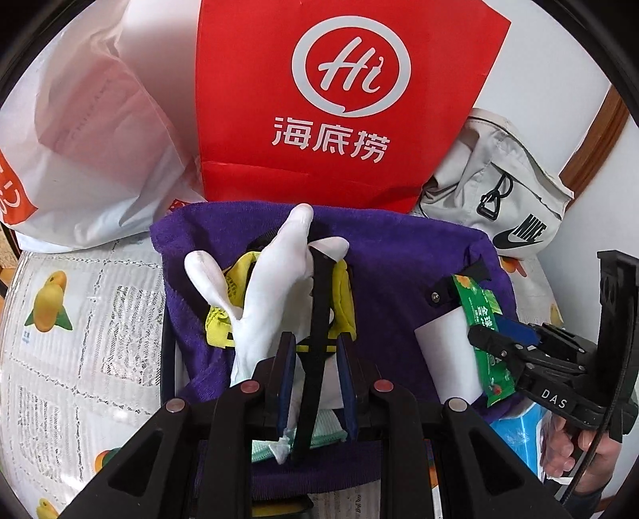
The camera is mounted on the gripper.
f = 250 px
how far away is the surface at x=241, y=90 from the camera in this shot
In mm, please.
About 134 mm.
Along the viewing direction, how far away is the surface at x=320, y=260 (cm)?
15.0 cm.
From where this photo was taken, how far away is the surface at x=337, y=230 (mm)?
Somewhere near 217 mm.
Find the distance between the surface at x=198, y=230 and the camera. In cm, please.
That's 17.4 cm.
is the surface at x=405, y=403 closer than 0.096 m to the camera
yes
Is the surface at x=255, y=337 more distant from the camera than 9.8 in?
no
